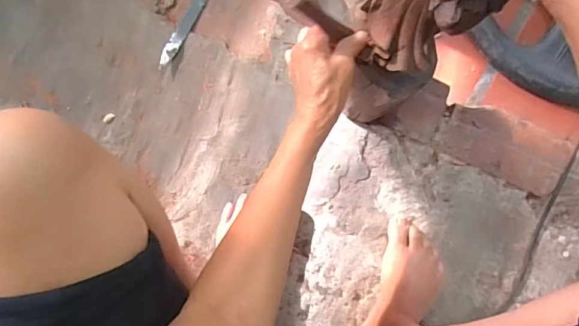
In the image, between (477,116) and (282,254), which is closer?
(282,254)

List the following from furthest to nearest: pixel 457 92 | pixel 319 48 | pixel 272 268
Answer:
pixel 457 92
pixel 319 48
pixel 272 268

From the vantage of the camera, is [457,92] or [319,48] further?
[457,92]

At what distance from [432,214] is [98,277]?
0.491m

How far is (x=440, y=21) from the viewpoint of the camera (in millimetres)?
390

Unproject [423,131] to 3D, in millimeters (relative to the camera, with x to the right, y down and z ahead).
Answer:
(192, -45, 652)

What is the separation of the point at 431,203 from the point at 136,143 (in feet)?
1.424

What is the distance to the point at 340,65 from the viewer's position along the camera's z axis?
0.446 metres

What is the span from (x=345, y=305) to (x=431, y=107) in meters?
0.309

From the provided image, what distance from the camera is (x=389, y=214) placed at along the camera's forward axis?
0.635 meters

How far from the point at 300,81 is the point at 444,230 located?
0.322 metres

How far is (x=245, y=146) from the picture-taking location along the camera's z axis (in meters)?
0.634

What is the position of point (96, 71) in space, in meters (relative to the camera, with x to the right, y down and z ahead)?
(-0.286, -0.136, 0.627)

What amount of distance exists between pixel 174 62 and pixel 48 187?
0.427 meters

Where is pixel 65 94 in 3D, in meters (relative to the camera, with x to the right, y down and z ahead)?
(-0.334, -0.102, 0.625)

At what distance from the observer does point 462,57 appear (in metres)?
0.741

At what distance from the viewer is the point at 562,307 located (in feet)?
1.192

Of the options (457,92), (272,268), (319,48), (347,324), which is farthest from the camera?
(457,92)

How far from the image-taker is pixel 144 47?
626 mm

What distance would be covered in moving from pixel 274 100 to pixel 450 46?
0.312m

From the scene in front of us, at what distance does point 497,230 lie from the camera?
639 mm

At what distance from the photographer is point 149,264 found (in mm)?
281

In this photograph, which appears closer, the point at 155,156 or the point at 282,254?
the point at 282,254
